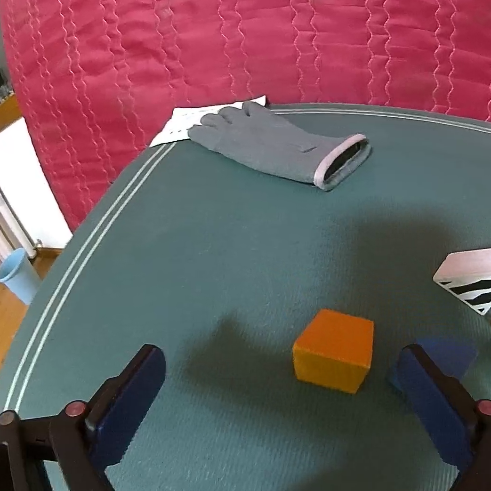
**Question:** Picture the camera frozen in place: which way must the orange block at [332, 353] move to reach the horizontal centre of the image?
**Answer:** left

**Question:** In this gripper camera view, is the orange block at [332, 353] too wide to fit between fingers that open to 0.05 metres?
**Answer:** no

